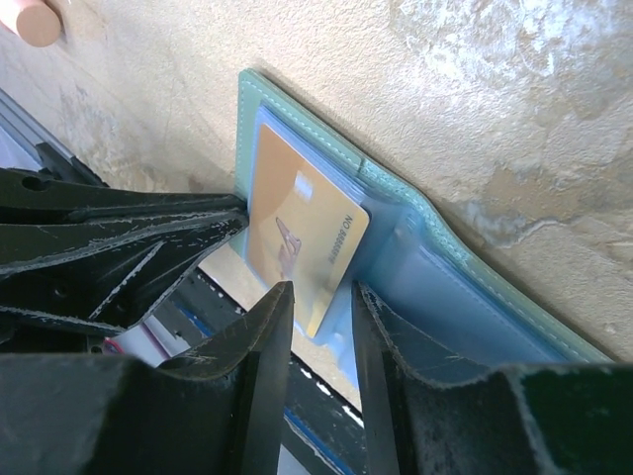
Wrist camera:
Which is the more distant of the holder at (465, 287) and pixel (204, 182)?
[A] pixel (204, 182)
[B] the holder at (465, 287)
[A] pixel (204, 182)
Which is the more distant of pixel (529, 316) and pixel (319, 382)?
[A] pixel (319, 382)
[B] pixel (529, 316)
[A] pixel (319, 382)
Which is the more distant of pixel (565, 23) and pixel (48, 197)?
[A] pixel (565, 23)
[B] pixel (48, 197)
[B] pixel (48, 197)
Measure pixel (603, 103) to the holder at (465, 287), straight line.
[A] 27 mm
[B] 55 mm
[B] 55 mm
